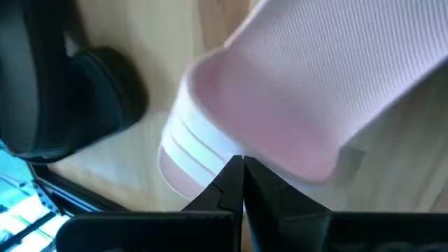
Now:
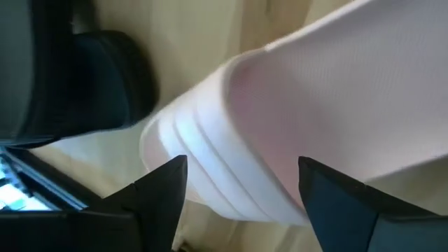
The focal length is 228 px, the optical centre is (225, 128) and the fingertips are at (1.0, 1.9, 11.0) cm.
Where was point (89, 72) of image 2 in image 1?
[86, 87]
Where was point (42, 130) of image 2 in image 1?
[51, 144]
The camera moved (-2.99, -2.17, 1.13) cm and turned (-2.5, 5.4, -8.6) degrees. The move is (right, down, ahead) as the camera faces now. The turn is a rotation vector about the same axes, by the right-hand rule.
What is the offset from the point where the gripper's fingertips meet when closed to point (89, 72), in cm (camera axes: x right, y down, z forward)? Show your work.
Same point in image 1: (86, 87)
Lens distortion: small
With the camera's turn undone = (86, 87) rotated by (2.5, -5.4, 8.6) degrees = (62, 50)
Shift in x = 62 - 89 = -27 px
Pixels from centre = 62 - 225 = -163 px
Depth = (focal length * move right - pixels from centre * move ahead) / shift = (228 * (-2.99) - (-163) * 1.13) / (-27) = (-681.72 - (-184.19)) / (-27) = -497.53 / (-27) = 18.4 cm
Right of the camera: about -11.2 cm
Down from the camera: about -4.6 cm
Offset = (right, down, depth) - fingertips = (-11.2, -4.6, 18.4) - (1.0, 1.9, 11.0) = (-12.2, -6.5, 7.4) cm
Would closing now pinch that exact spot? no
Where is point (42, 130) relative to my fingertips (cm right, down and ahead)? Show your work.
Same point in image 1: (51, 144)
Lens distortion: small
With the camera's turn undone = (51, 144) rotated by (2.5, -5.4, 8.6) degrees = (15, 105)
Shift in x = 15 - 42 = -27 px
Pixels from centre = 15 - 225 = -210 px
Depth = (focal length * move right - pixels from centre * move ahead) / shift = (228 * (-2.99) - (-210) * 1.13) / (-27) = (-681.72 - (-237.3)) / (-27) = -444.42 / (-27) = 16.5 cm
Right of the camera: about -13.5 cm
Down from the camera: about 0.2 cm
Offset = (right, down, depth) - fingertips = (-13.5, 0.2, 16.5) - (1.0, 1.9, 11.0) = (-14.5, -1.7, 5.5) cm
Would closing now pinch that exact spot? no
